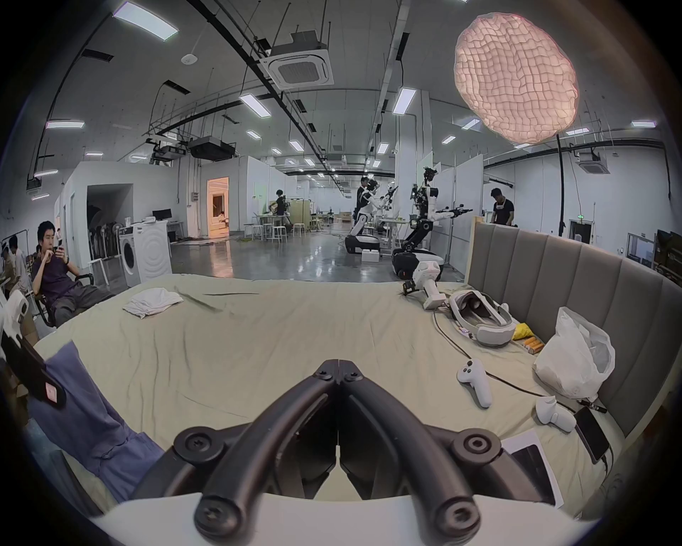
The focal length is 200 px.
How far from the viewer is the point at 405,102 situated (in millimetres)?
3165

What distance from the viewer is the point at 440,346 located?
19.94 inches

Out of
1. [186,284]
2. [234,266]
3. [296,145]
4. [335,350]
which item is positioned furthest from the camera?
[296,145]

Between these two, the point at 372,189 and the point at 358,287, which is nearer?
the point at 358,287

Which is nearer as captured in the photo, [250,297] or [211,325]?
[211,325]

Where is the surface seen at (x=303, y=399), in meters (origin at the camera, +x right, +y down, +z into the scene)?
(-0.015, 0.049, 0.069)

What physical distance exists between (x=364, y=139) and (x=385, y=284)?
7511mm

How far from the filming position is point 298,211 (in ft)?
21.41

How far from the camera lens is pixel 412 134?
4.87m

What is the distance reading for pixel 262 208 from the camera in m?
6.80

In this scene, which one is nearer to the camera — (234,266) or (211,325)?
(211,325)

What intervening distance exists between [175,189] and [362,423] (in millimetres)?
8344

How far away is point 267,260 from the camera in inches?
137.07

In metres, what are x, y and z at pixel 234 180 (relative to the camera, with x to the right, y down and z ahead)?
(-3.746, -3.286, 5.999)

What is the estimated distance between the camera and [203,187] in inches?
232.92

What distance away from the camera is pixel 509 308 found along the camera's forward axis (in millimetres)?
633

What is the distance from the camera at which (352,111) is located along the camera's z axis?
5.24 metres

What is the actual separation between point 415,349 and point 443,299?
0.30 metres

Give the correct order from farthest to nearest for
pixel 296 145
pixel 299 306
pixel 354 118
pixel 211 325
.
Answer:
pixel 296 145
pixel 354 118
pixel 299 306
pixel 211 325

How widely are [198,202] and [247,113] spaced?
3646 mm

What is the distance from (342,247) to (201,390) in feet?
14.28

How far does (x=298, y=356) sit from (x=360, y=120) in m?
7.53

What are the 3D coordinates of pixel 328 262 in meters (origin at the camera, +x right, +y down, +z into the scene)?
(-0.212, -0.177, 3.397)
